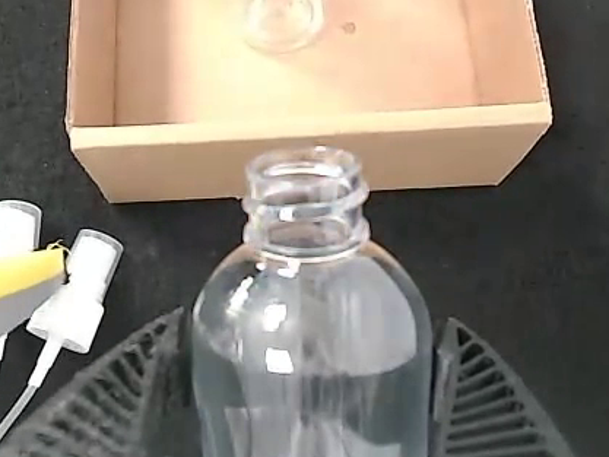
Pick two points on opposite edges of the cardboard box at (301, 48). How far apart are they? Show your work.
Real size ≈ 16.4 cm
Opposite edges: (70, 48), (538, 48)
Size in pixels = 538 - 70 = 468 px
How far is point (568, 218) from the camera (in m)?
0.26
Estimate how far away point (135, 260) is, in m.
0.25
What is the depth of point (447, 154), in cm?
24.1
